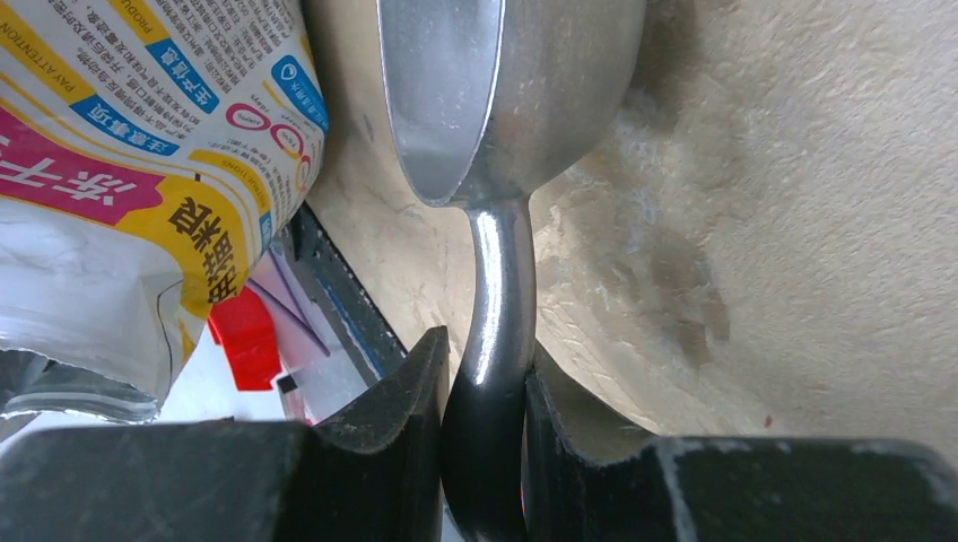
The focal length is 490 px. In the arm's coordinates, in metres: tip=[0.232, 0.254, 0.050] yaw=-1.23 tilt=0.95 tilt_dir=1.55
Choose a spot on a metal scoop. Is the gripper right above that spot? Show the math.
Metal scoop: pixel (507, 70)
Where the gripper would land: (582, 314)
Offset right in the image ≈ 0.023 m (as if seen from straight overhead; perspective puts the point's pixel left of the landing spot)
Offset up in the image ≈ 0.086 m
Image right, in the arm's axes = (cos(yaw), sin(yaw)) = (cos(-1.23), sin(-1.23)) = (0.334, -0.942)
Image up, in the arm's axes = (-sin(yaw), cos(yaw)) = (0.942, 0.334)
Move = offset right * image right + offset up * image up = 0.023 * (0.334, -0.942) + 0.086 * (0.942, 0.334) = (0.089, 0.007) m
New position = tip + move = (0.232, 0.254) + (0.089, 0.007) = (0.321, 0.261) m
Length of the move = sqrt(0.089^2 + 0.007^2) = 0.089 m
Lined up (within 0.02 m)? 0.089 >= 0.02, so no
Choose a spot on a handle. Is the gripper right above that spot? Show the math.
Handle: pixel (484, 417)
Where the gripper would land: (582, 314)
Offset right in the image ≈ 0.032 m (as if seen from straight overhead; perspective puts the point's pixel left of the landing spot)
Offset up in the image ≈ 0.019 m (as if seen from straight overhead; perspective puts the point's pixel below the landing spot)
Image right, in the arm's axes = (cos(yaw), sin(yaw)) = (cos(-1.23), sin(-1.23)) = (0.334, -0.942)
Image up, in the arm's axes = (-sin(yaw), cos(yaw)) = (0.942, 0.334)
Move = offset right * image right + offset up * image up = 0.032 * (0.334, -0.942) + 0.019 * (0.942, 0.334) = (0.029, -0.024) m
New position = tip + move = (0.232, 0.254) + (0.029, -0.024) = (0.261, 0.230) m
Length of the move = sqrt(0.029^2 + (-0.024)^2) = 0.038 m
Lined up (within 0.02 m)? 0.038 >= 0.02, so no
